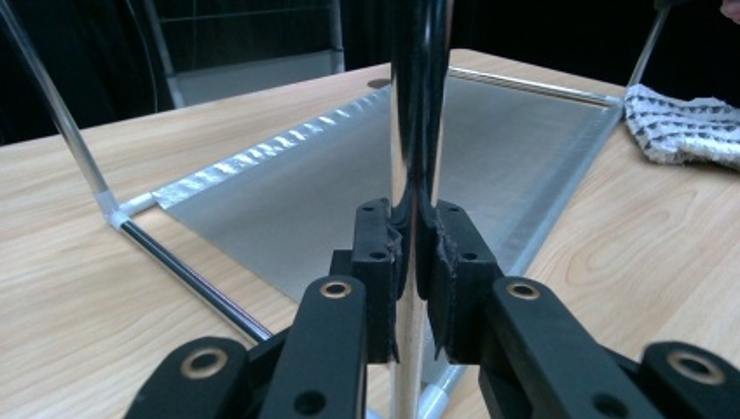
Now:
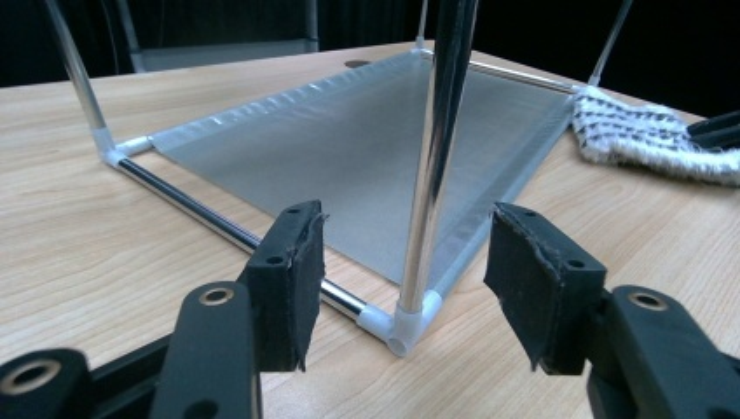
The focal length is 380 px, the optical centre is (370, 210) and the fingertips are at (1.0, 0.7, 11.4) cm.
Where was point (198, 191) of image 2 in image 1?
[193, 254]
